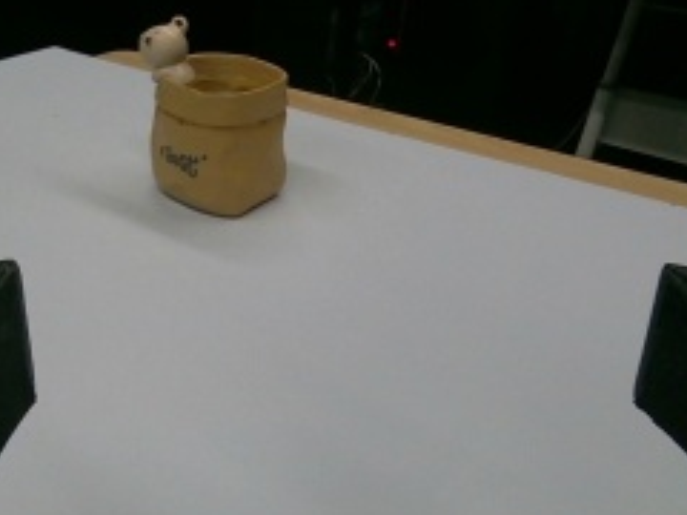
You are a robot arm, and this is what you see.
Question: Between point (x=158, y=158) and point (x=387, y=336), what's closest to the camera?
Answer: point (x=387, y=336)

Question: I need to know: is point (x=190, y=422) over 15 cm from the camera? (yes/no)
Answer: yes

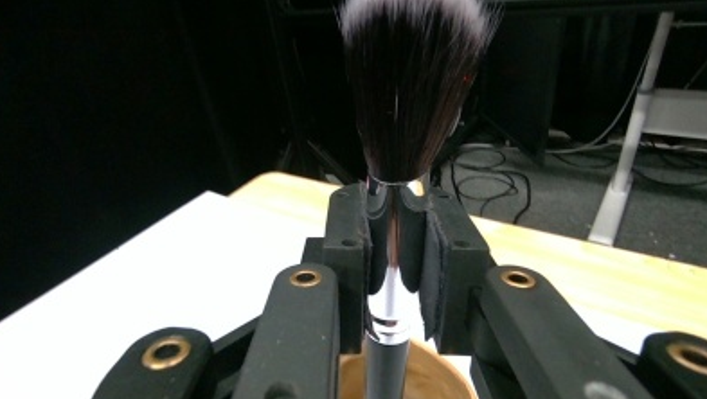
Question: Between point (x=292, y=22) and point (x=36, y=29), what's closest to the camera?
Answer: point (x=36, y=29)

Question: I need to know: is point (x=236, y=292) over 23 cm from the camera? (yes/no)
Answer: yes

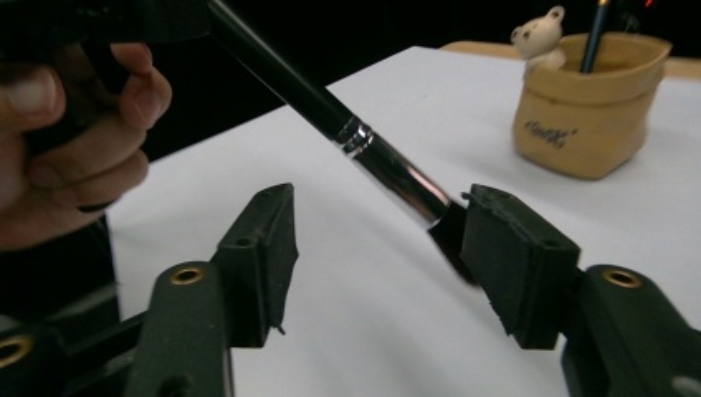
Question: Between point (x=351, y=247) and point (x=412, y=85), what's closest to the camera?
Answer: point (x=351, y=247)

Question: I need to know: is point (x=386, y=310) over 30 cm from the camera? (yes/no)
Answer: no

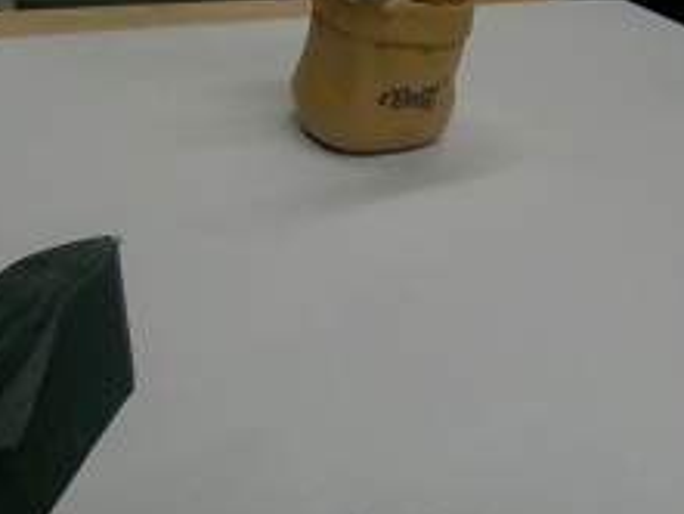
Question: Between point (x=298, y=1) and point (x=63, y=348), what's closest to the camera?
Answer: point (x=63, y=348)

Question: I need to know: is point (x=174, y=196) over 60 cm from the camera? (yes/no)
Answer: no

